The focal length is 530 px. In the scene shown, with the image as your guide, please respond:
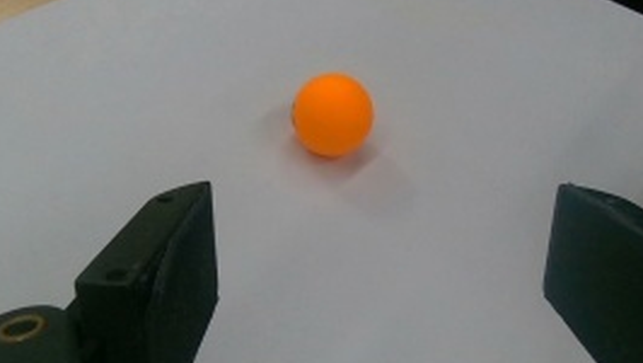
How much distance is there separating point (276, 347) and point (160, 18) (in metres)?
0.23

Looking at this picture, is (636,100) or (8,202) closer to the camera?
(8,202)

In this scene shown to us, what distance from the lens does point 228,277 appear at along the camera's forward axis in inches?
8.65

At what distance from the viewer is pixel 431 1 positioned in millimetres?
383

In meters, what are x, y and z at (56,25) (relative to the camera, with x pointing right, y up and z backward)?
(-0.155, 0.091, -0.315)

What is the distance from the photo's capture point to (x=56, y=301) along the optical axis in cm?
20.4

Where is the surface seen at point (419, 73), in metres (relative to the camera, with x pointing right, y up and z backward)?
(0.060, 0.066, -0.326)

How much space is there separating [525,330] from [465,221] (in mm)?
59

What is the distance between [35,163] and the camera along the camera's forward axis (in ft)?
0.81

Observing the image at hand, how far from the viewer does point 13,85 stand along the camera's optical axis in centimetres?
27.8

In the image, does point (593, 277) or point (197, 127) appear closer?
point (593, 277)

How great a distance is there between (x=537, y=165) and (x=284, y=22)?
0.589 feet

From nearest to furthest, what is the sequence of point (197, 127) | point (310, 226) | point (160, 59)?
1. point (310, 226)
2. point (197, 127)
3. point (160, 59)

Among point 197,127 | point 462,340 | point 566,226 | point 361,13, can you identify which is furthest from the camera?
point 361,13

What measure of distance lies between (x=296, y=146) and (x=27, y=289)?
13.8 centimetres

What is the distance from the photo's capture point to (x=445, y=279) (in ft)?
0.76

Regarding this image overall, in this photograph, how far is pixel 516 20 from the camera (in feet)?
1.25

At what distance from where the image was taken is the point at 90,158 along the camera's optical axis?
0.829 ft

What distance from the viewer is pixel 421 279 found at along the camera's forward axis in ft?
0.76

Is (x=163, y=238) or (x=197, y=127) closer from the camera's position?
(x=163, y=238)

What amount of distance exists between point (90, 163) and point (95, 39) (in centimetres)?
9.7

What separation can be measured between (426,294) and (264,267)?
0.07 metres

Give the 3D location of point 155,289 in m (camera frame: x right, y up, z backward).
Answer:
(-0.022, -0.015, -0.071)
